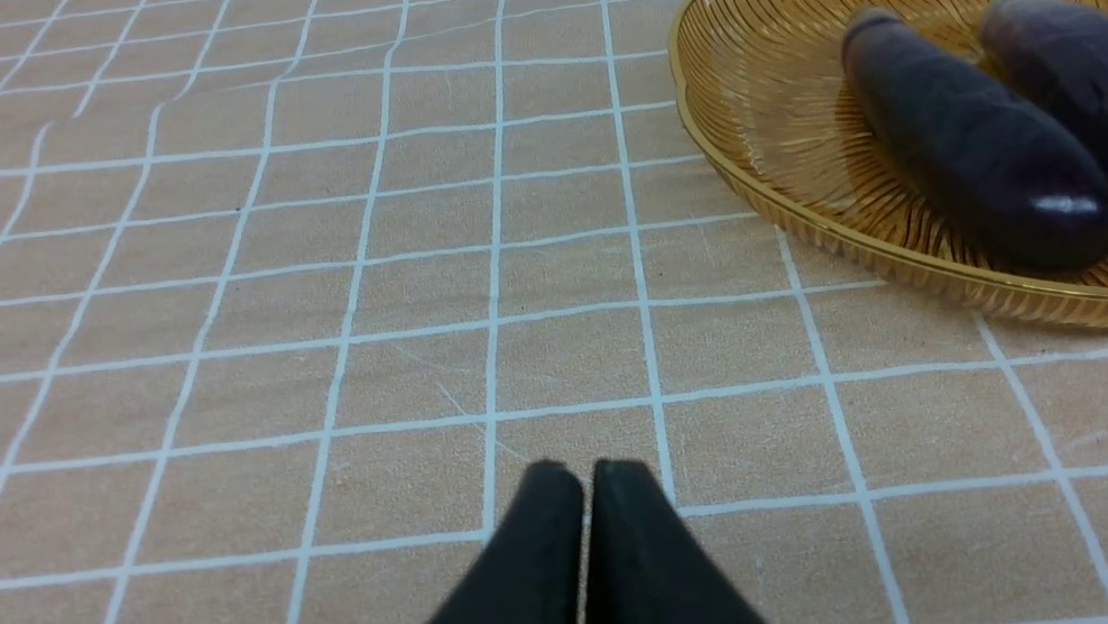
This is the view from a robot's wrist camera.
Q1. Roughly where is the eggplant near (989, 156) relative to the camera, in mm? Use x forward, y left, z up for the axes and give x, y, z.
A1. (291, -122, 36)

